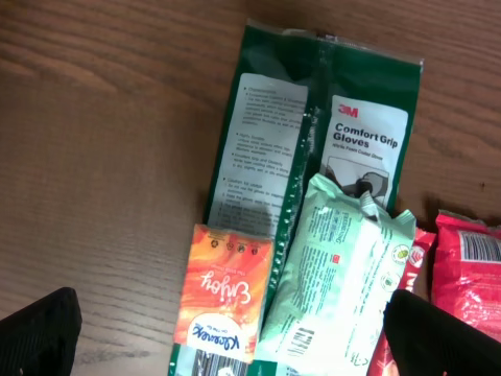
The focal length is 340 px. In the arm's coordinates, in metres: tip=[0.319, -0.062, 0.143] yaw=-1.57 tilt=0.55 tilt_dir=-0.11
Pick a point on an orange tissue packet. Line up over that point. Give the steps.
Orange tissue packet: at (231, 257)
Going straight down, the gripper lands at: (215, 260)
Error right in the image ~ 0.010 m
Error up in the image ~ 0.002 m
Image right, in the arm's axes = (cos(yaw), sin(yaw)) = (cos(-1.57), sin(-1.57)) = (0.001, -1.000)
Image up, in the arm's axes = (-sin(yaw), cos(yaw)) = (1.000, 0.001)
Move = error right * image right + error up * image up = 0.010 * (0.001, -1.000) + 0.002 * (1.000, 0.001) = (0.002, -0.010) m
Goal = tip + move = (0.319, -0.062) + (0.002, -0.010) = (0.321, -0.072) m
Distance to move = sqrt(0.002**2 + (-0.010)**2) = 0.010 m
Lined up already (within 0.02 m)? 0.010 < 0.02, so yes
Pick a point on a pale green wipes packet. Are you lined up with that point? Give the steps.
Pale green wipes packet: at (351, 244)
Going straight down, the gripper lands at: (215, 260)
Error right in the image ~ 0.086 m
Error up in the image ~ 0.010 m
Image right, in the arm's axes = (cos(yaw), sin(yaw)) = (cos(-1.57), sin(-1.57)) = (0.001, -1.000)
Image up, in the arm's axes = (-sin(yaw), cos(yaw)) = (1.000, 0.001)
Move = error right * image right + error up * image up = 0.086 * (0.001, -1.000) + 0.010 * (1.000, 0.001) = (0.010, -0.086) m
Goal = tip + move = (0.319, -0.062) + (0.010, -0.086) = (0.329, -0.148) m
Distance to move = sqrt(0.010**2 + (-0.086)**2) = 0.087 m
Lined up (within 0.02 m)? 0.087 >= 0.02, so no
